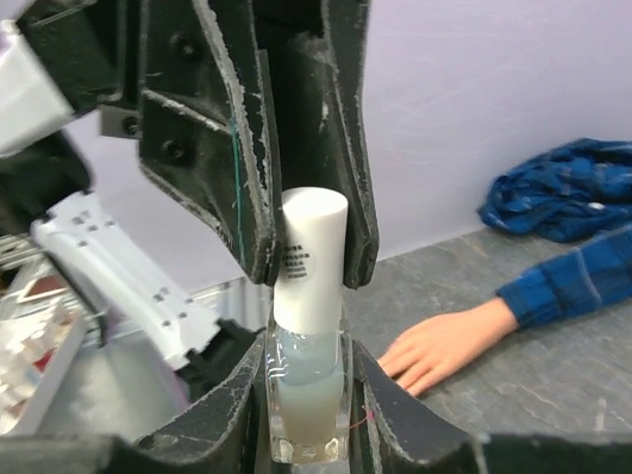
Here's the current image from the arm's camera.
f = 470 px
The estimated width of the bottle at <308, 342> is 0.02 m.
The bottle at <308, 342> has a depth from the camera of 0.11 m.
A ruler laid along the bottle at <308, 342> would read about 0.07 m.
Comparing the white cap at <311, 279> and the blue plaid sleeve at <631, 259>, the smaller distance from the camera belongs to the white cap.
